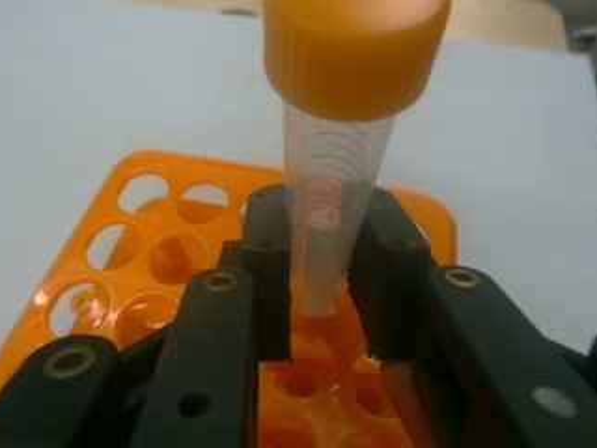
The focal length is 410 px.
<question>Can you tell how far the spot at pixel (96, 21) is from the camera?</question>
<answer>Looks like 0.289 m.</answer>
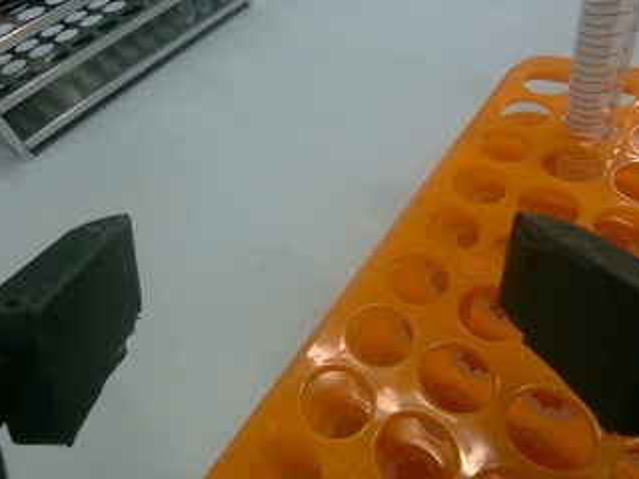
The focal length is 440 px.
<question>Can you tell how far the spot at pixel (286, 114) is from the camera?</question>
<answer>Looks like 0.281 m.</answer>
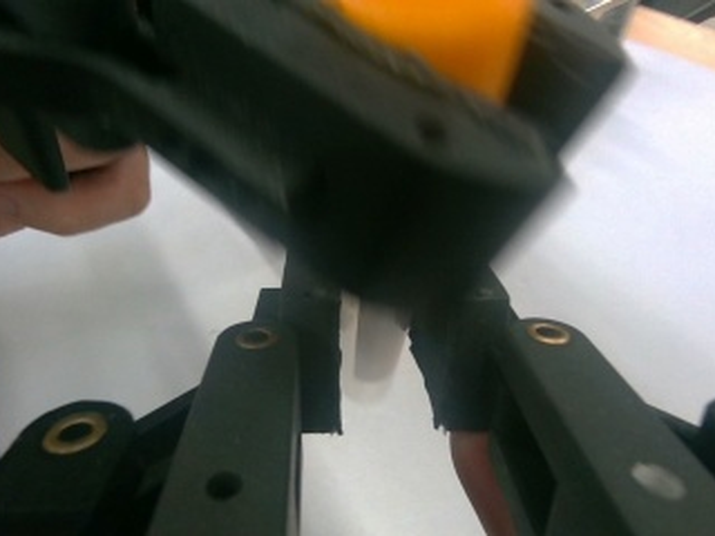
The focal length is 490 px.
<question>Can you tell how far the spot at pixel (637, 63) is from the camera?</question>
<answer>Looks like 0.368 m.</answer>
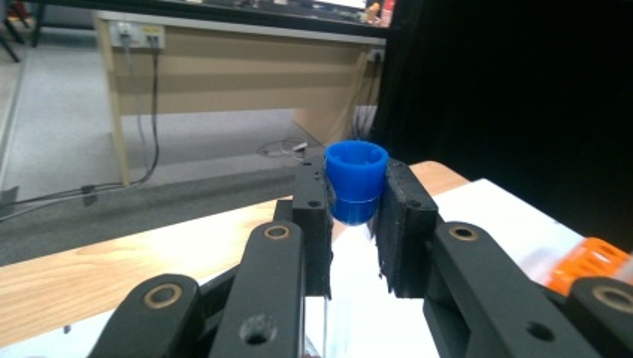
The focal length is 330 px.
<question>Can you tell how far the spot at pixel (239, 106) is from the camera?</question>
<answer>Looks like 1.537 m.</answer>
